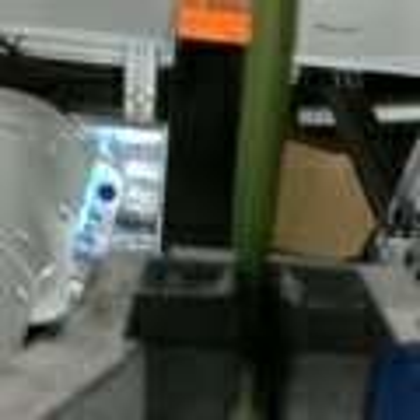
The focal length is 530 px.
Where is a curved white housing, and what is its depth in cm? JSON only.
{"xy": [36, 236], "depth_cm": 34.3}
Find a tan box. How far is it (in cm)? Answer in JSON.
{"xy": [323, 204], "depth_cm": 121.6}
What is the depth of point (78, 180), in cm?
39.6
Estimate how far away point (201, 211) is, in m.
0.879
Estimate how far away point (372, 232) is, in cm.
122.4
